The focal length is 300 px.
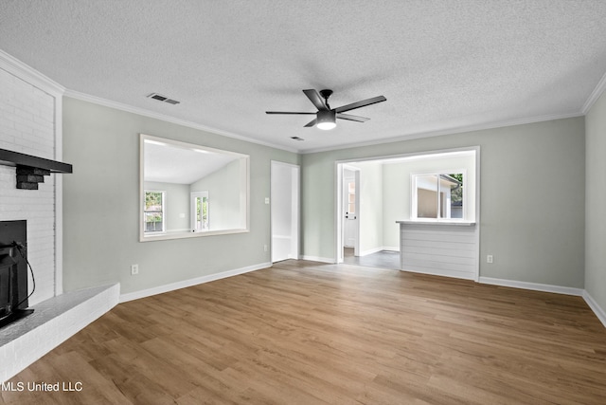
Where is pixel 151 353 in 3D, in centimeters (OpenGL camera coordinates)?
(-126, -125, -252)

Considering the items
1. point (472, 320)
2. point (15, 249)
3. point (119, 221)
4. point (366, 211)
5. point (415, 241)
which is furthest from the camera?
point (366, 211)

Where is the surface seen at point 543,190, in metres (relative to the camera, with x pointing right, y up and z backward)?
(3.48, 0.18, -4.41)

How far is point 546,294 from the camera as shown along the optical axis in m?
4.22

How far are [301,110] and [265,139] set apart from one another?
1908 millimetres

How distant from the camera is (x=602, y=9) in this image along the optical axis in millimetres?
2006

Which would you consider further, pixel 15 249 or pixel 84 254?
pixel 84 254

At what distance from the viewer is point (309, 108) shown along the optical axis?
399 centimetres

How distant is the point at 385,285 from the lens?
188 inches

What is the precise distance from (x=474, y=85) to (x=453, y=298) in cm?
266

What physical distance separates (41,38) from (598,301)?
591 centimetres

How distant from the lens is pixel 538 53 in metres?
2.59

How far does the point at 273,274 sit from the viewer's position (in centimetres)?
546

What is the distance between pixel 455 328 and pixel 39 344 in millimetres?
3701

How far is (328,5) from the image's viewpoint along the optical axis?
6.49 ft

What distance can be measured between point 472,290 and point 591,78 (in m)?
2.92

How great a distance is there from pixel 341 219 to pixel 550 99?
13.1 ft

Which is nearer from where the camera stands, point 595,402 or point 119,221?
point 595,402

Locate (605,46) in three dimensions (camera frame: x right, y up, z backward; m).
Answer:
(2.46, 1.26, -2.47)

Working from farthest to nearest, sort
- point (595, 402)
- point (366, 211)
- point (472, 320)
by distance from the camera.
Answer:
point (366, 211)
point (472, 320)
point (595, 402)

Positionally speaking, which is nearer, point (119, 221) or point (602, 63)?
point (602, 63)

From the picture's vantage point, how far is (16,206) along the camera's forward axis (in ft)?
9.36

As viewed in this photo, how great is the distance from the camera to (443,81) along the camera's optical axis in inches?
125
